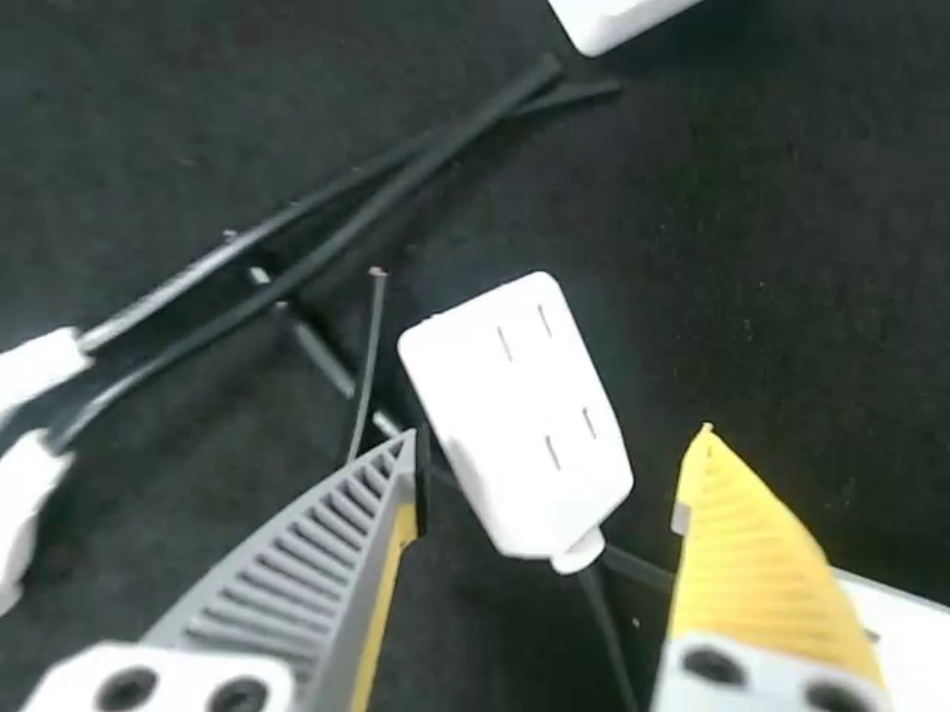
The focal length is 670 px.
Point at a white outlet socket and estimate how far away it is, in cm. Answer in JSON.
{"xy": [520, 408], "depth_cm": 12.8}
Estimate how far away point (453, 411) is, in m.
0.128
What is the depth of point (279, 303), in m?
0.145
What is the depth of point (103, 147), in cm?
14.4
